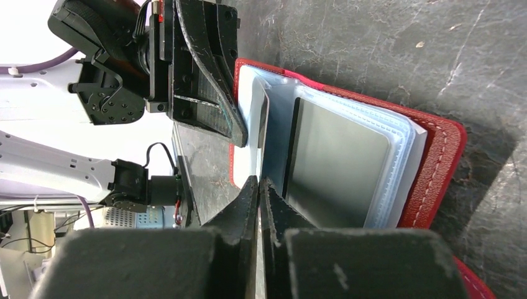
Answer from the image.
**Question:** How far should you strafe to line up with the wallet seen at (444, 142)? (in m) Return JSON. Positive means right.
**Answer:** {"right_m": 0.06}

